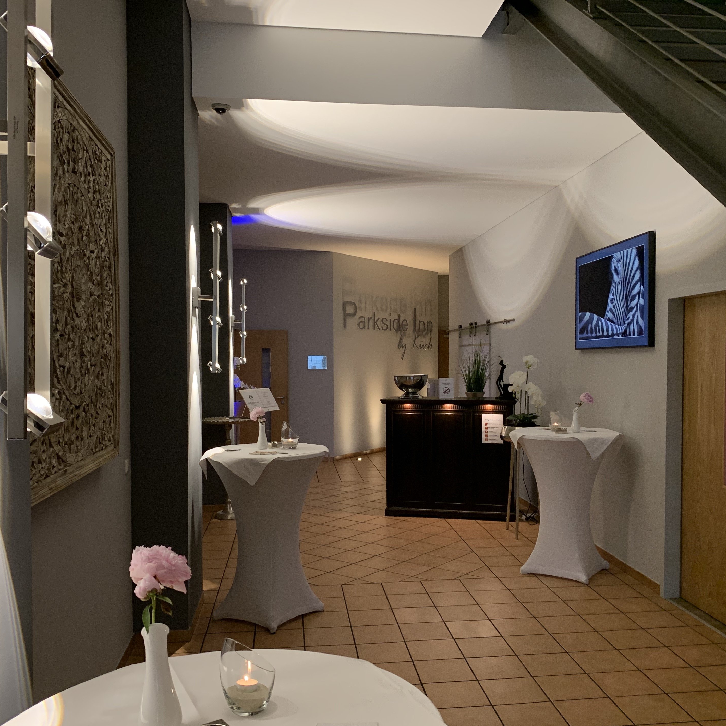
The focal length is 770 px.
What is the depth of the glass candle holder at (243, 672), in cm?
131.9
